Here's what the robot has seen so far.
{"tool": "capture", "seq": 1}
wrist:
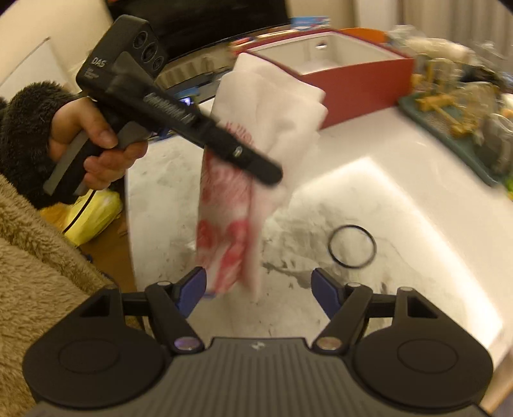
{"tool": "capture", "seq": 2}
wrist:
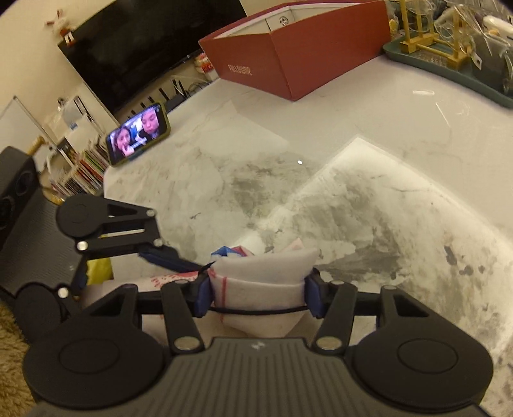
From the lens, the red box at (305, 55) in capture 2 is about 10.0 inches away.
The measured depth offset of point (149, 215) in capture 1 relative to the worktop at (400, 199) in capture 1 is 3.0 inches.
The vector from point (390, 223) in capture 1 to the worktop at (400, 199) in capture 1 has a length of 1.7 inches.
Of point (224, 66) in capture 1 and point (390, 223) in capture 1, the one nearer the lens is point (390, 223) in capture 1.
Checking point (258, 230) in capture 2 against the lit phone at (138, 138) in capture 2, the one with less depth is point (258, 230) in capture 2.
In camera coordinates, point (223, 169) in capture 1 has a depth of 6.5 inches.
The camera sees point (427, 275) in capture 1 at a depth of 8.4 inches.
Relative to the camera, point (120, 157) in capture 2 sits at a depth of 15.5 inches.
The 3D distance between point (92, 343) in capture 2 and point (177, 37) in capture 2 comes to 71.2 inches.
